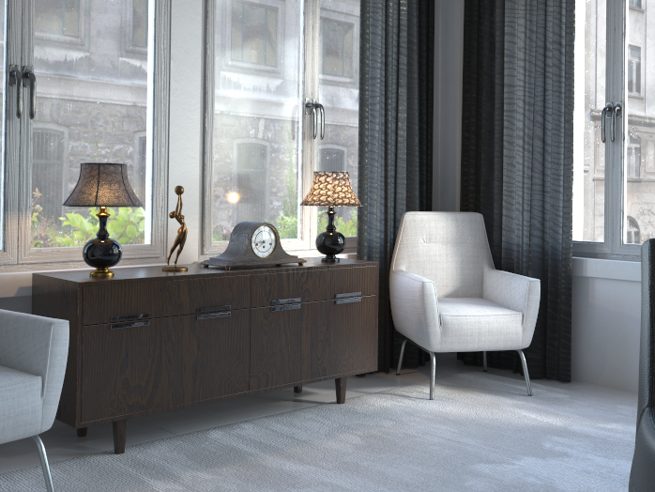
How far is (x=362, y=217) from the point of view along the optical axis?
13.5 ft

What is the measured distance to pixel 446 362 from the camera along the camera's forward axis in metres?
4.56

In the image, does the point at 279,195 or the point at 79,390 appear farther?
the point at 279,195

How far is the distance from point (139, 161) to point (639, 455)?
2.35m

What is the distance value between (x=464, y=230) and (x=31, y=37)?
2.25 m

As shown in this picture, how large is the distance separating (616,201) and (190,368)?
2185mm

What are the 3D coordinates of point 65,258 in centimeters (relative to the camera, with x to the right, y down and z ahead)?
(-101, 5, 325)

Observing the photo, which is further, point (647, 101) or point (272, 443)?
point (647, 101)

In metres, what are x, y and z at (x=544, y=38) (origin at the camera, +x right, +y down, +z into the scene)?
(1.08, -1.03, 4.05)

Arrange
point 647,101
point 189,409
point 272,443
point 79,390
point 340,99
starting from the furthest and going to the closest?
point 340,99 → point 647,101 → point 189,409 → point 272,443 → point 79,390

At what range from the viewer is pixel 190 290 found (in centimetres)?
306

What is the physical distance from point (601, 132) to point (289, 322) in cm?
185

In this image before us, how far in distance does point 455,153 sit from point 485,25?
29.0 inches

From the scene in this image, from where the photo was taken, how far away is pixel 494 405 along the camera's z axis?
365cm

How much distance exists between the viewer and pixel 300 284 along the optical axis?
3407 mm

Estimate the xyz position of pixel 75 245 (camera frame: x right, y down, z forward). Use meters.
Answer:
(-0.99, 0.00, 3.31)

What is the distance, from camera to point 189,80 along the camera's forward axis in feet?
11.7

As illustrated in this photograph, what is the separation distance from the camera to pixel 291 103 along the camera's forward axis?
13.0 ft

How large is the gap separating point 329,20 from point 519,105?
3.47ft

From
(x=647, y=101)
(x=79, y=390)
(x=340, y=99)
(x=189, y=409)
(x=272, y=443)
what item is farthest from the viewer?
(x=340, y=99)

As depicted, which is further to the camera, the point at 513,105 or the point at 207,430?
the point at 513,105

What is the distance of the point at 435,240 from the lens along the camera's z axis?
4222 mm

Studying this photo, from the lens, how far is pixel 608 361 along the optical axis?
4005mm
